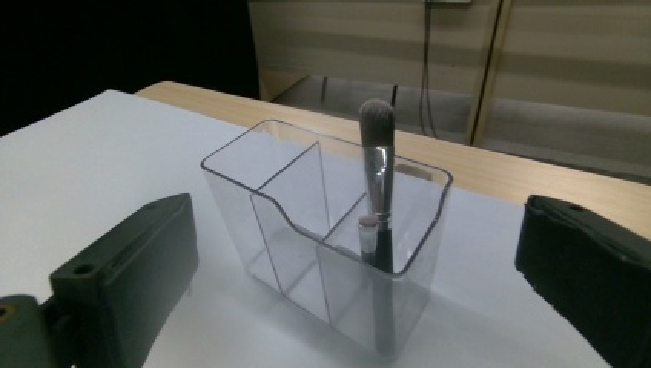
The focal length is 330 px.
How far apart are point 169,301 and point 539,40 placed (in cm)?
138.8

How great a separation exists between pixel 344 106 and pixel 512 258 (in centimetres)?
173.3

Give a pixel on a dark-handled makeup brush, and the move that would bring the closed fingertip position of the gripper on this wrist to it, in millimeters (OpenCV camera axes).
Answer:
(376, 175), offset (19, -11, 68)

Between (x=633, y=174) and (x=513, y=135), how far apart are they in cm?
45.6

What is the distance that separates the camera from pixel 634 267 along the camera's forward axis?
0.198ft

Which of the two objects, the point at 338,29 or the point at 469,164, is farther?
the point at 338,29

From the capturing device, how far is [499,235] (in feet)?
0.841

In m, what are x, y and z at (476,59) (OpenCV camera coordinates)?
(0.569, -0.466, 1.243)

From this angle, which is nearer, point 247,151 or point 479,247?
point 247,151

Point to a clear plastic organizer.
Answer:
(307, 230)

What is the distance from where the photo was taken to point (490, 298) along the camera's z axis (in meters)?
0.218

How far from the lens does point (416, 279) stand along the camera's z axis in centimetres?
16.6

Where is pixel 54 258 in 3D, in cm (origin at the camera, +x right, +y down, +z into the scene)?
(-23.3, 6.5, 28.5)

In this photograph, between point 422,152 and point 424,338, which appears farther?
point 422,152

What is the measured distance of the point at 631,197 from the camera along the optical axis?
0.305m

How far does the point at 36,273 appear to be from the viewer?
0.274 metres

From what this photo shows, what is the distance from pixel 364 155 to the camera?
0.608ft

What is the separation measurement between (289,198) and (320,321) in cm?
8.5

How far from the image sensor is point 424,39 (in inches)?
50.35
